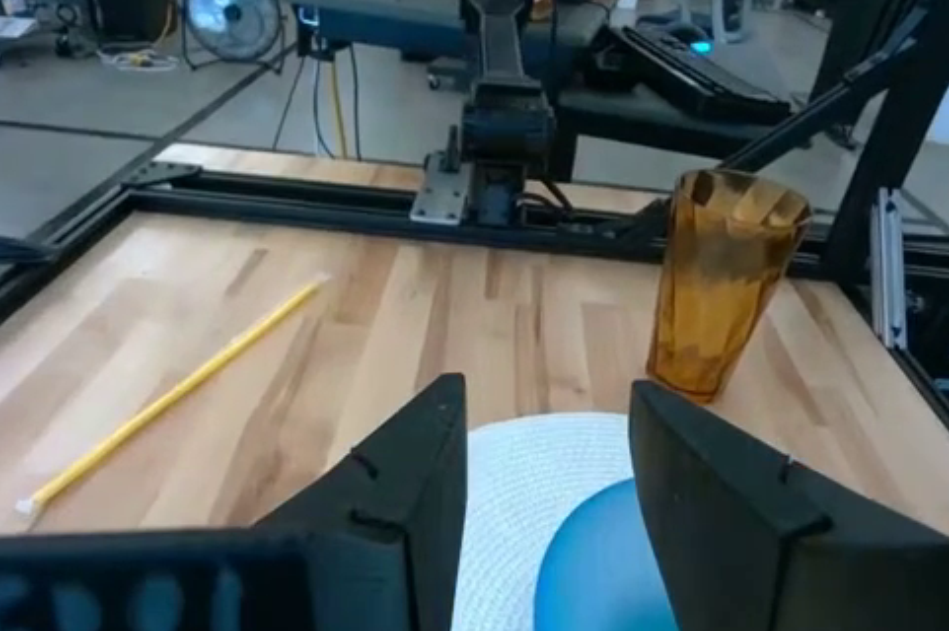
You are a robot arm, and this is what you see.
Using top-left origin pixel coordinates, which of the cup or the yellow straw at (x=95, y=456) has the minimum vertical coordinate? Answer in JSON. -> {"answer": "the cup"}
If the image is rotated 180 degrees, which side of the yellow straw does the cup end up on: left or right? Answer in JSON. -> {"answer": "left"}
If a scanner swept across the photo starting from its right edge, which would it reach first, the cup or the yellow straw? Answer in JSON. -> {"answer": "the cup"}
